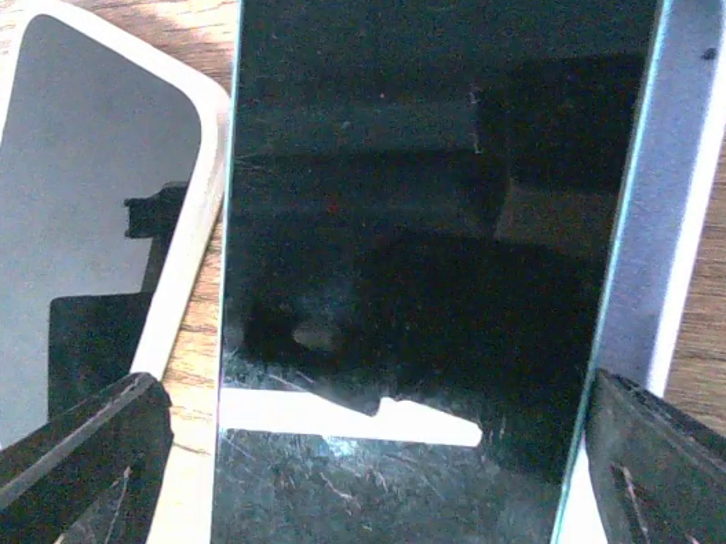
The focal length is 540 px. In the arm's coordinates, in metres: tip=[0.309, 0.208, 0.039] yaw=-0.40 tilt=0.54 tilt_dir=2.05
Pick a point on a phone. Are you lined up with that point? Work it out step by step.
Phone: at (444, 75)
Going straight down, the gripper lands at: (390, 394)
Gap right in the image ≈ 0.009 m
Gap up in the image ≈ 0.058 m
Image right, in the arm's axes = (cos(yaw), sin(yaw)) = (cos(-0.40), sin(-0.40)) = (0.921, -0.389)
Image up, in the arm's axes = (-sin(yaw), cos(yaw)) = (0.389, 0.921)
Move = gap right * image right + gap up * image up = 0.009 * (0.921, -0.389) + 0.058 * (0.389, 0.921) = (0.031, 0.050) m
Target = tip + move = (0.309, 0.208) + (0.031, 0.050) = (0.340, 0.258) m
Distance to move = sqrt(0.031^2 + 0.050^2) = 0.059 m
Lined up (within 0.02 m)? 0.059 >= 0.02, so no
